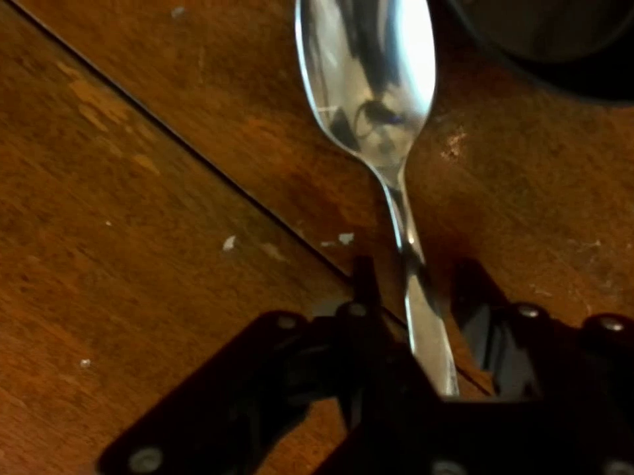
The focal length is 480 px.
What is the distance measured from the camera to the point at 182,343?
180 mm

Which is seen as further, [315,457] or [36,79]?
[315,457]

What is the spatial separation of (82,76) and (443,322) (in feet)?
0.48

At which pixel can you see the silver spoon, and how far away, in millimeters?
(371, 79), 141 millimeters

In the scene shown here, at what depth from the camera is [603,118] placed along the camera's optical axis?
160 mm

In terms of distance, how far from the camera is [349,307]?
0.419 ft

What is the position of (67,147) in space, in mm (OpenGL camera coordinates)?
(-80, 29, -157)

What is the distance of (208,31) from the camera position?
0.486 feet

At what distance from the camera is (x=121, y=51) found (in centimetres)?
14.9

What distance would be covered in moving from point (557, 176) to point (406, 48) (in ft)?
0.24

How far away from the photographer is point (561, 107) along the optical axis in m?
0.16

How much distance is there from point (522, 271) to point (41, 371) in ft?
0.60

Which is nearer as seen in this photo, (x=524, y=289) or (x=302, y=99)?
(x=302, y=99)

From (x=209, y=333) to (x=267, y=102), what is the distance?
8.6 cm

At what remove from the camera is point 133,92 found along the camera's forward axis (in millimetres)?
153

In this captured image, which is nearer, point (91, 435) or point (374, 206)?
point (374, 206)

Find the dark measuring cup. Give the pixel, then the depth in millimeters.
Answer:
(599, 86), 132 millimeters

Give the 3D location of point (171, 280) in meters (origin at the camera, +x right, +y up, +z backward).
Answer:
(-0.051, -0.015, -0.172)

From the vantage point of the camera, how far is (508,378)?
0.401 feet
